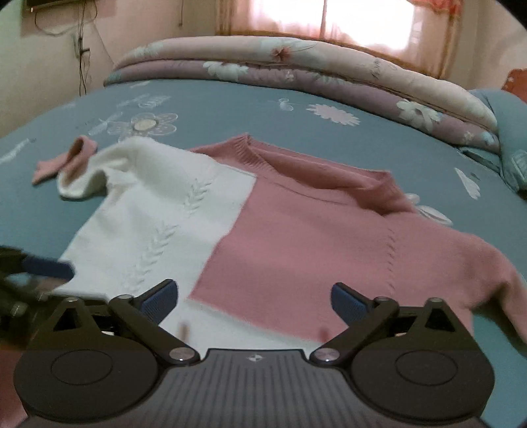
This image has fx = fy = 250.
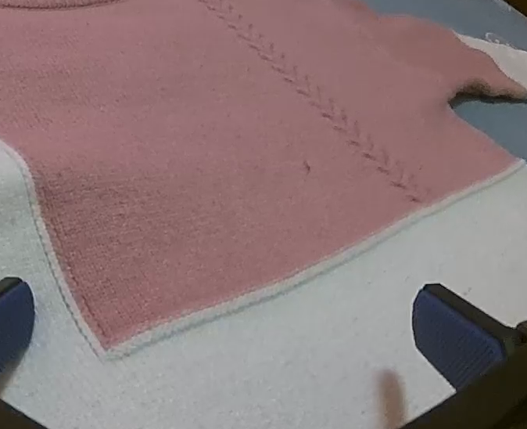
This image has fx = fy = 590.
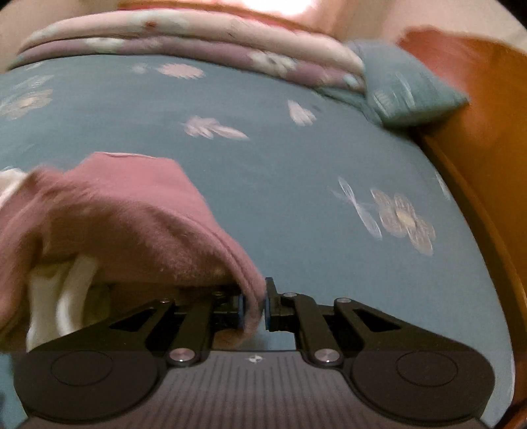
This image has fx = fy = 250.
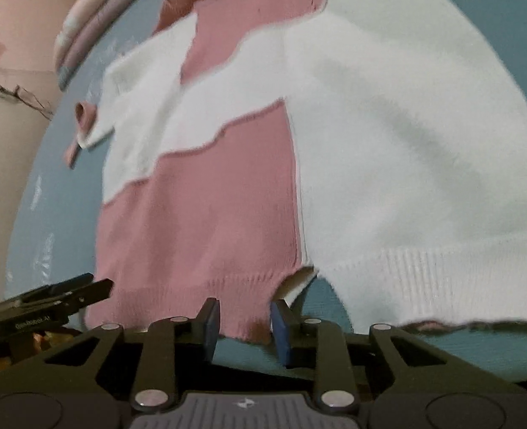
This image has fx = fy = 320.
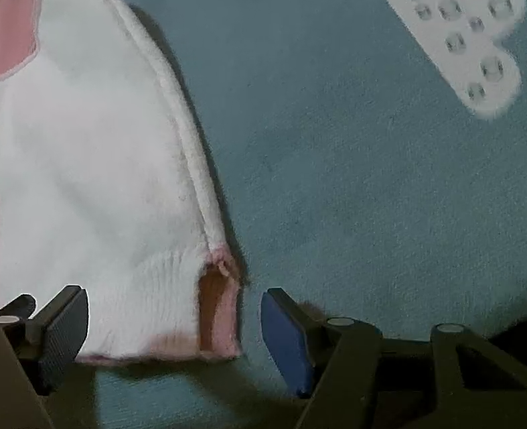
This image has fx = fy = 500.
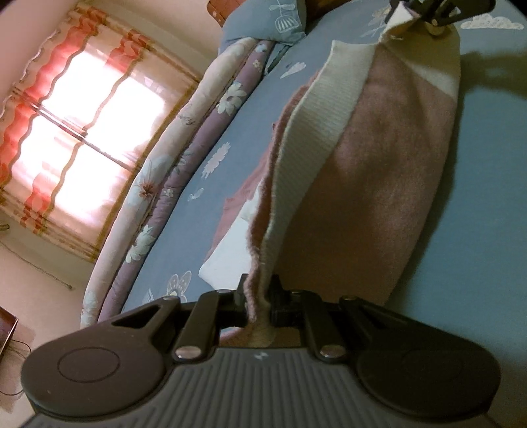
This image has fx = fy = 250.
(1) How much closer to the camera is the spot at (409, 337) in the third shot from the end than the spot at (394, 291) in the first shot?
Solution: 11.0 cm
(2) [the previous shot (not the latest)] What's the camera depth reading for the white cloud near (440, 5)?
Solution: 17.3 cm
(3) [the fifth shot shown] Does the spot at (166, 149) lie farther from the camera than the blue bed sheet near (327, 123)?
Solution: Yes
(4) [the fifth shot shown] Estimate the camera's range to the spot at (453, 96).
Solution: 15.9 cm
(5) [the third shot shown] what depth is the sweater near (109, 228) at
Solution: 9.3 cm
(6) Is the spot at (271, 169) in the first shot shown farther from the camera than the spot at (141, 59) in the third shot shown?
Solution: No
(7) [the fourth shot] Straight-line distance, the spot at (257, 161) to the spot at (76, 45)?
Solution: 136.2 cm
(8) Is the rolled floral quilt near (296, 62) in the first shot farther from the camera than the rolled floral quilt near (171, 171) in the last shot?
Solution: No
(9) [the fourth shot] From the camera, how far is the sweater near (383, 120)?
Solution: 16.3 cm
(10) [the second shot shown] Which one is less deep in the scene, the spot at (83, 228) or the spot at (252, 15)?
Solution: The spot at (83, 228)
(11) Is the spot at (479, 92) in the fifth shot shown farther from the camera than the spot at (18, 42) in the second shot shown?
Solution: No
